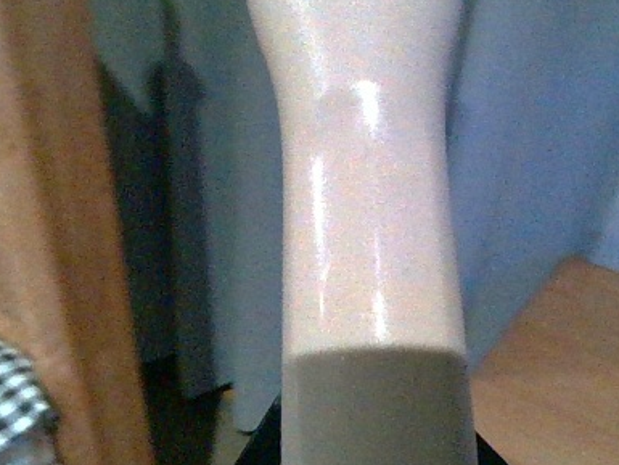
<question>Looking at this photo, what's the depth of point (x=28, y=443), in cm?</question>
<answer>I'd say 44cm.</answer>
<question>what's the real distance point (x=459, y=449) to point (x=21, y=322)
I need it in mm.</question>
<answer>Best guess: 453mm.</answer>
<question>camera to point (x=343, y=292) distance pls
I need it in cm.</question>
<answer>Its depth is about 7cm.</answer>
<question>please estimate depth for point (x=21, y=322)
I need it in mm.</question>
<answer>That's 460mm.</answer>
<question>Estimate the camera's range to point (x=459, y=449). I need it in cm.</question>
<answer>Looks like 7cm.</answer>
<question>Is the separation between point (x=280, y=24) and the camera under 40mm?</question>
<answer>No.</answer>
